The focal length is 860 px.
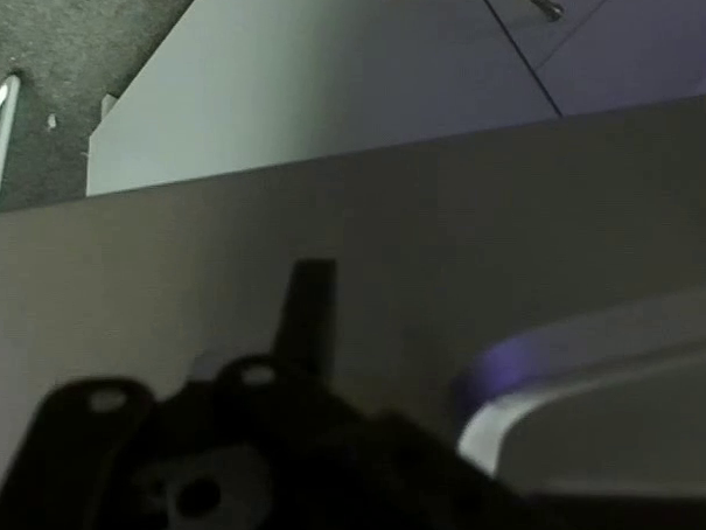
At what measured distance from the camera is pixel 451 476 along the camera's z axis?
0.293 ft

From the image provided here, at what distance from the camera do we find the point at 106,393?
0.108 meters

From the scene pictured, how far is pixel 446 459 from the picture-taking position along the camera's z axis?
92mm

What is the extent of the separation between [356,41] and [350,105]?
66 mm

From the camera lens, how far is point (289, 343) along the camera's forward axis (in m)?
0.128

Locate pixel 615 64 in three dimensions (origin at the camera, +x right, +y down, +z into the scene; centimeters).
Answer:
(15.9, -12.2, 50.7)

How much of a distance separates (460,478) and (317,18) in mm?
793

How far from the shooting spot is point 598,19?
52.8 centimetres

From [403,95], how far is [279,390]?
0.581 metres

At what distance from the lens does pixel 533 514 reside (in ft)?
0.273

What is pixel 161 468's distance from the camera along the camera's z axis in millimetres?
111

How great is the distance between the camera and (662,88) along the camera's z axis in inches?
18.81

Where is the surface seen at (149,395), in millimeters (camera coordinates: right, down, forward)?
(-26, 16, 112)

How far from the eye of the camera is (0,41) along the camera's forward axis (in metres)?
1.336

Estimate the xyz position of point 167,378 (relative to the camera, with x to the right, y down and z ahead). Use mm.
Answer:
(-38, 23, 179)
